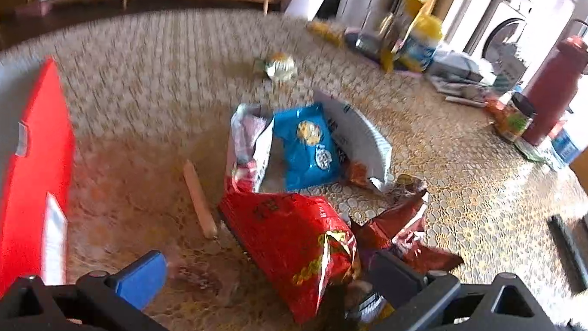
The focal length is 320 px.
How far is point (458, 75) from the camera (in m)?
0.574
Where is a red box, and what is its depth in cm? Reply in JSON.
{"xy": [1, 137], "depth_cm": 24.8}
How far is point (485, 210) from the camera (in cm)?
36.7
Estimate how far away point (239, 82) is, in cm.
41.3
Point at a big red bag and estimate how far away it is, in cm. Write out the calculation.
Position in the image: (294, 236)
Opposite edges: (255, 262), (332, 207)
Size in pixels = sqrt((332 - 255)**2 + (262 - 207)**2) = 95 px
Physical size ~ 6.8 cm
Depth = focal length * physical size / size in pixels = 320 * 6.8 / 95 = 22.9 cm
